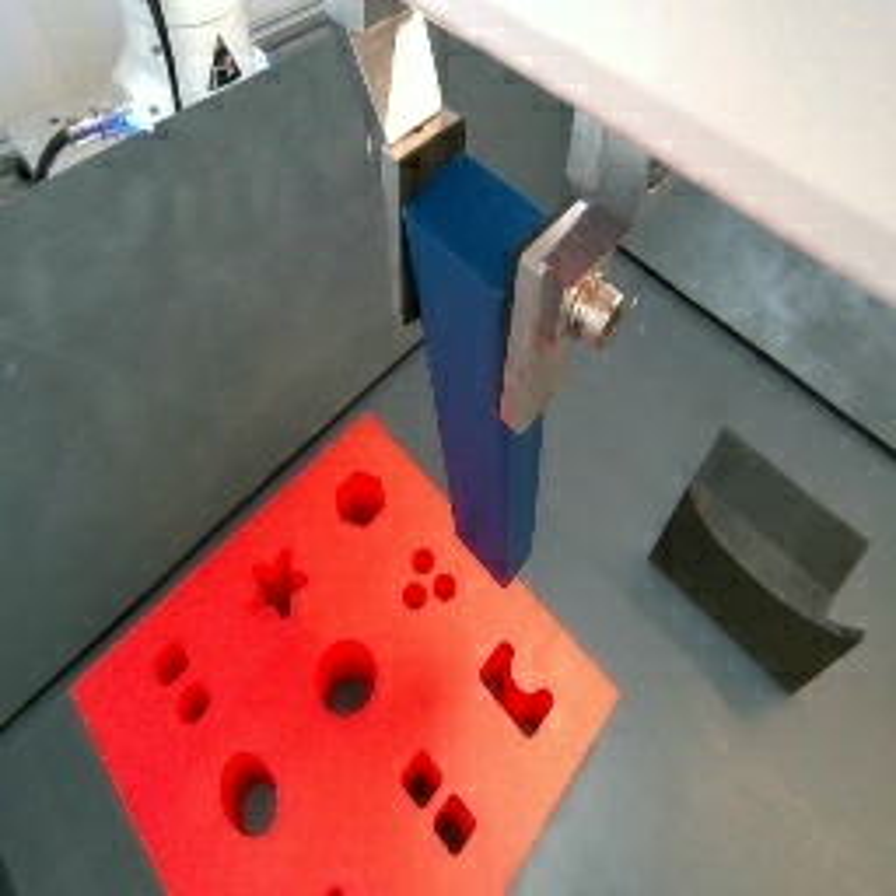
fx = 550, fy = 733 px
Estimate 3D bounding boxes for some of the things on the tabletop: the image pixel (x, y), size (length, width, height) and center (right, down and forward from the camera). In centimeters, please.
- black curved block: [754, 551], [11.7, 9.9, 6.2], [23.2, 5.7, 40.7] cm

